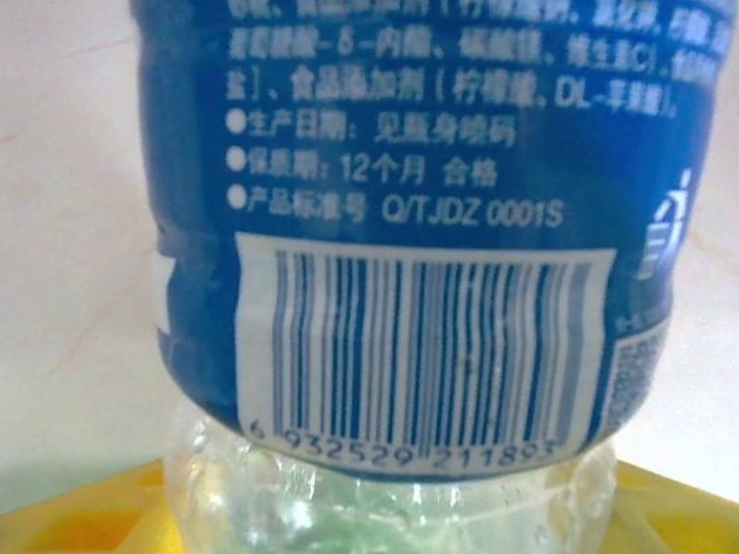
Question: How far does the camera sit from pixel [4, 473], in millimeters? Roughly is fine. Tell me briefly.
Answer: 155 millimetres from the camera.

Question: How much extra distance from the camera does pixel [718, 459] have compared with pixel [619, 536], in millimeters? Roughly is fine. Tell me briefly.
Answer: It's 70 millimetres farther away.

Question: In this picture, how far from the camera is pixel [727, 361], in millimeters? Roughly is fine. Tell me briefly.
Answer: It's about 133 millimetres away.

Question: pixel [44, 177] further than 200 millimetres from cam
True or false?
Answer: False.

Question: What's the depth to pixel [93, 431], in millimeters? Roughly is fine. Tell me briefly.
Answer: Around 150 millimetres.

Question: Guess how far pixel [297, 28] is from the lens. In millimeters, please. Roughly is fine. Tell me briefly.
Answer: 53 millimetres or so.

